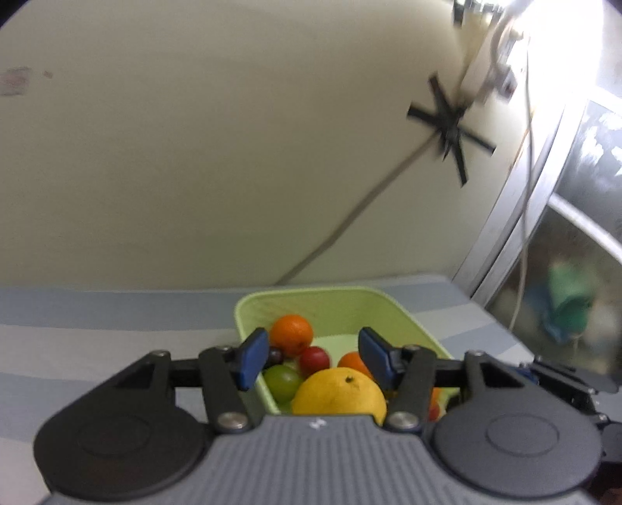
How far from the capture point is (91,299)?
235mm

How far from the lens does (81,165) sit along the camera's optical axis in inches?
7.05

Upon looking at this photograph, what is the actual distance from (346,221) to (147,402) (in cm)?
33.4

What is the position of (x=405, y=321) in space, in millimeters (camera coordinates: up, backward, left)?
(-57, -291, -92)

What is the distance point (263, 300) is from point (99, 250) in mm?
180

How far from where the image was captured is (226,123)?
23.0 cm

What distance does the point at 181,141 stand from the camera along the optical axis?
22.0cm

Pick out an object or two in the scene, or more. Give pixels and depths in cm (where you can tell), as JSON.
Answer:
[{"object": "red tomato", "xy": [314, 358], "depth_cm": 23.1}, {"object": "green fruit", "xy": [283, 381], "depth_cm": 20.1}, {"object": "large yellow fruit", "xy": [340, 394], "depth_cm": 17.1}, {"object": "light green basket", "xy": [334, 301], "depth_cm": 30.0}, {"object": "glass door", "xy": [575, 272]}]

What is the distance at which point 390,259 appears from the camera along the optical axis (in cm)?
46.0

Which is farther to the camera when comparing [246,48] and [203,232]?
[203,232]

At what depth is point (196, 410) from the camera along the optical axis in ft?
0.62

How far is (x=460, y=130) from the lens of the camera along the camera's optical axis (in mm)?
352

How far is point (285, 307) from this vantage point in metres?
0.27

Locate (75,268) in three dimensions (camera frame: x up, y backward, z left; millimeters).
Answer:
(-1, -224, 254)

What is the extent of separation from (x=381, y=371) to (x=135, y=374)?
0.09 meters

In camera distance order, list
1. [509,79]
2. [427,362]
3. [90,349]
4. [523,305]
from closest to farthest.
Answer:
[427,362]
[90,349]
[509,79]
[523,305]

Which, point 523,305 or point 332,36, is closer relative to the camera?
point 332,36

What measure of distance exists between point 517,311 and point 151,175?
70.9 cm
